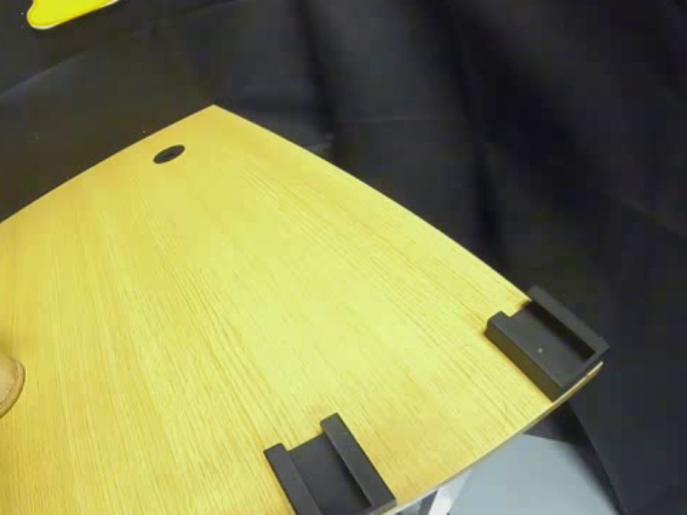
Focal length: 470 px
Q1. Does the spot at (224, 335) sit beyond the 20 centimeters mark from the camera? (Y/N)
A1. Y

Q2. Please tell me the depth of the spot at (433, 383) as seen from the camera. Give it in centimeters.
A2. 26.2 centimeters

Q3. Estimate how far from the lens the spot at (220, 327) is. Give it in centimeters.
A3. 34.2 centimeters

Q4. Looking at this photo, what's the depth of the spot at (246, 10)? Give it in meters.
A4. 0.653 meters

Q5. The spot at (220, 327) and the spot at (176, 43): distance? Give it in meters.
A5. 0.582 meters

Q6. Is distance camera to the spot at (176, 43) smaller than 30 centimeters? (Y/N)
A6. N

